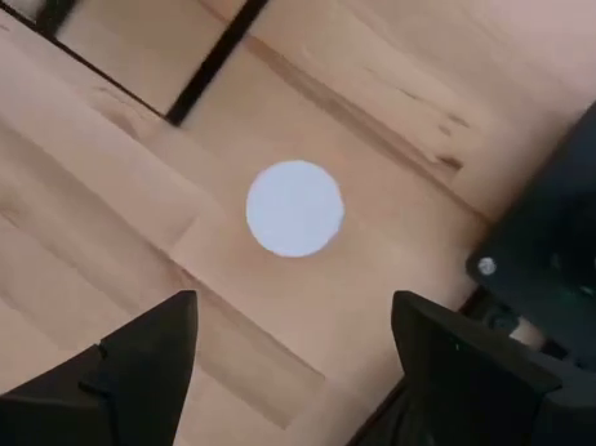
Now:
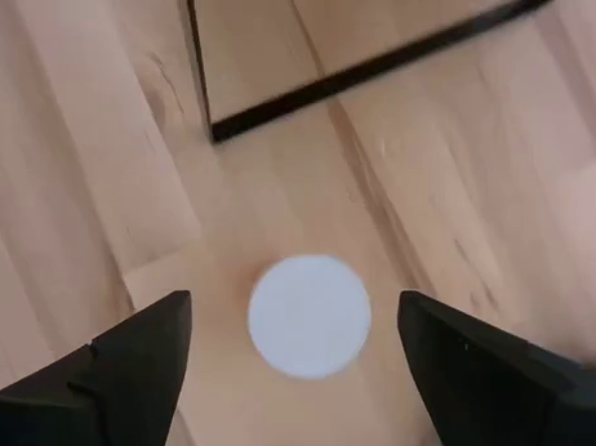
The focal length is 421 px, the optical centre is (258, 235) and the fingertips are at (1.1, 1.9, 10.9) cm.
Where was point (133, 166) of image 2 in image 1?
[133, 177]
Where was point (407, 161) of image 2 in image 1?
[332, 51]
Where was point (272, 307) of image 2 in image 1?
[266, 214]
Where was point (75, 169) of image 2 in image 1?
[97, 202]
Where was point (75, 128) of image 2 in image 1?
[80, 173]
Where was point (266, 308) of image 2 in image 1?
[262, 217]
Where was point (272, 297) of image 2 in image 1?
[259, 208]
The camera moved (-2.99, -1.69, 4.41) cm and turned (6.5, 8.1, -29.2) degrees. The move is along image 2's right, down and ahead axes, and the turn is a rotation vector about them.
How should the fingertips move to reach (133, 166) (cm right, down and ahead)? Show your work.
Match in image 1: (133, 177)
Lens distortion: small
Corrected for the turn = (133, 177) rotated by (-6.5, -8.1, 29.2) degrees = (105, 151)
Disparity in x = 105 − 133 = -28 px
Pixels from centre = 105 − 258 = -153 px
Depth = (focal length × move right − pixels from centre × move ahead) / disparity = (421 × (-2.99) − (-153) × 4.41) / (-28) = (-1258.79 − (-674.73)) / (-28) = -584.06 / (-28) = 20.9 cm
Right of the camera = (x − centre x) × depth / focal length = (133 − 258) × 20.9 / 421 = -6.2 cm
Down from the camera = (y − centre y) × depth / focal length = (166 − 235) × 20.9 / 421 = -3.4 cm
Offset = (right, down, depth) − fingertips = (-6.2, -3.4, 20.9) − (1.1, 1.9, 10.9) = (-7.3, -5.3, 10.0) cm
Would the fingertips close on that exact spot? no
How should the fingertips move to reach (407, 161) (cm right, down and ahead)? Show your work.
Match in image 1: (332, 51)
Lens distortion: small
Corrected for the turn = (332, 51) rotated by (-6.5, -8.1, 29.2) degrees = (336, 148)
Disparity in x = 336 − 407 = -71 px
Pixels from centre = 336 − 258 = 78 px
Depth = (focal length × move right − pixels from centre × move ahead) / disparity = (421 × (-2.99) − 78 × 4.41) / (-71) = (-1258.79 − 343.98) / (-71) = -1602.77 / (-71) = 22.6 cm
Right of the camera = (x − centre x) × depth / focal length = (407 − 258) × 22.6 / 421 = 8.0 cm
Down from the camera = (y − centre y) × depth / focal length = (161 − 235) × 22.6 / 421 = -4.0 cm
Offset = (right, down, depth) − fingertips = (8.0, -4.0, 22.6) − (1.1, 1.9, 10.9) = (6.9, -5.9, 11.7) cm
Would the fingertips close on that exact spot? no
